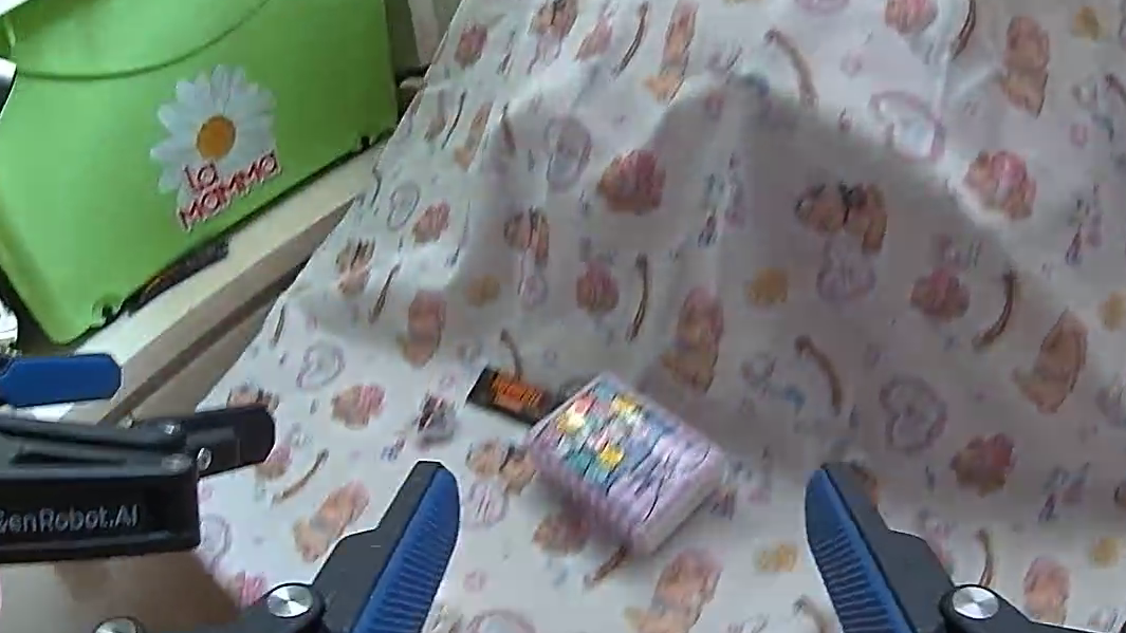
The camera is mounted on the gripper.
Tell me if the pack is wider than 140 mm. No.
hey which is further back, the pack or the snack wrapper snack wrapper
